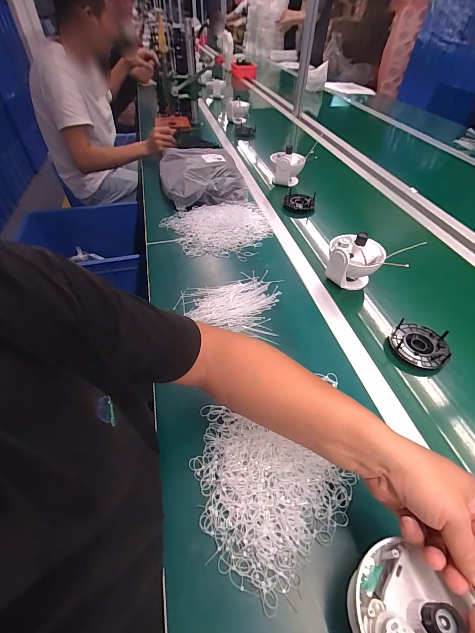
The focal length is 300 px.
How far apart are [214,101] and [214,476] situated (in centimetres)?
208.0

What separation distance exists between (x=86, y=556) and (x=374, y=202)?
1.23 metres

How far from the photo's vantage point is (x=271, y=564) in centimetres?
33.6

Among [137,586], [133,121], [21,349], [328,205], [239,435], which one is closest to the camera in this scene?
[21,349]

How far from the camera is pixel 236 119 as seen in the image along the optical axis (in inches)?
58.95

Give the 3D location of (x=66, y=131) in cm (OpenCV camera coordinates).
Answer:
(-61.0, -66.0, 105.9)

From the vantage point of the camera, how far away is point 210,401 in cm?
47.5

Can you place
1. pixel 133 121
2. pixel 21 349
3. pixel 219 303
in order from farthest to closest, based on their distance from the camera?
1. pixel 133 121
2. pixel 219 303
3. pixel 21 349

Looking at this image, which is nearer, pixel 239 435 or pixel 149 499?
pixel 149 499

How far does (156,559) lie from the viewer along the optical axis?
319 millimetres

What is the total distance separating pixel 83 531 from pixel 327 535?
11.10 inches

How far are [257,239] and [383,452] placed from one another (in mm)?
617

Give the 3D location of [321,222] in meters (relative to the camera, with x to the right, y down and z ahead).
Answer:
(0.345, -0.386, 1.216)

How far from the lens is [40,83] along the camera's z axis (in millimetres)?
916

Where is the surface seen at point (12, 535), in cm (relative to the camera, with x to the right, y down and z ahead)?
(-13.3, 12.9, 17.5)

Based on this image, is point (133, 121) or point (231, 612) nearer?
point (231, 612)

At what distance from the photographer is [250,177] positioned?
1.10m

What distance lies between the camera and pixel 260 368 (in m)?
0.34

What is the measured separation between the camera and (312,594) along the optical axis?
324 mm

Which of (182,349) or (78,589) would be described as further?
(182,349)

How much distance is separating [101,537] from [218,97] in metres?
2.12

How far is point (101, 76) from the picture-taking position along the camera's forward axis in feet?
3.63

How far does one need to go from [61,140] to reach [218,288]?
0.94 m
